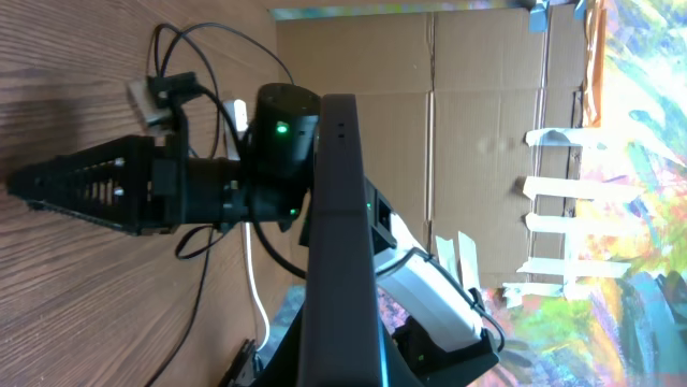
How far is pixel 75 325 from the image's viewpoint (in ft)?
1.049

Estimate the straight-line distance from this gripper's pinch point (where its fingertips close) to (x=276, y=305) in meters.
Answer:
0.917

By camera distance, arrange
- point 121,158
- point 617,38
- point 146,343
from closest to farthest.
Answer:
point 121,158 → point 146,343 → point 617,38

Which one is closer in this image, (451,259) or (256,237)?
(256,237)

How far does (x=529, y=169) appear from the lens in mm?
1006

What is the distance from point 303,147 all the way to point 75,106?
0.748 ft

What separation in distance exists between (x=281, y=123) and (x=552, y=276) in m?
1.105

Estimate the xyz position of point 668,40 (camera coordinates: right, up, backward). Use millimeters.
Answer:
(856, 406, -916)

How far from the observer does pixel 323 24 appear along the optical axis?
989mm

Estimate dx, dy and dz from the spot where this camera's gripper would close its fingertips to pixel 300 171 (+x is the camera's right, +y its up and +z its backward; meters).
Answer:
(-0.037, 0.053, -0.203)

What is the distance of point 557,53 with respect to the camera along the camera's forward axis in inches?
36.92

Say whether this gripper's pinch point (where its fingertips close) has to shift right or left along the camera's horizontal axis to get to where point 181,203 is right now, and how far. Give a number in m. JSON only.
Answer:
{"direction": "left", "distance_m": 0.121}

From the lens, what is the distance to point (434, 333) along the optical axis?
403 millimetres

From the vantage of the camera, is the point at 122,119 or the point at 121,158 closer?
the point at 121,158

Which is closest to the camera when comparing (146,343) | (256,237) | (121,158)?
(121,158)

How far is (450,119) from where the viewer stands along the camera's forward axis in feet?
3.284

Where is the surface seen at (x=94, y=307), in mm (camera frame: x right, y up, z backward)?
(-247, -113, -342)

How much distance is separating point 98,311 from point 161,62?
31.1 centimetres

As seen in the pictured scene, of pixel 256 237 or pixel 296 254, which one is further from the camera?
pixel 296 254

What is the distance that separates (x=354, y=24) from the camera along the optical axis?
38.63 inches

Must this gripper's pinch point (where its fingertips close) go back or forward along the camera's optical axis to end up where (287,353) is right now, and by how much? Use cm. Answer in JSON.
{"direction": "back", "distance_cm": 1.8}

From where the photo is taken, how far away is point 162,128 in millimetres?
289

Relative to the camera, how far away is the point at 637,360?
1.105 metres

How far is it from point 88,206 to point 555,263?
3.875 ft

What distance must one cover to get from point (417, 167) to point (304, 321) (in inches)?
39.35

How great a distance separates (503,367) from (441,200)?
619 millimetres

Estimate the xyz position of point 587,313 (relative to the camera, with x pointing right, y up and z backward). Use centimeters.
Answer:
(76.9, -37.7, -109.3)
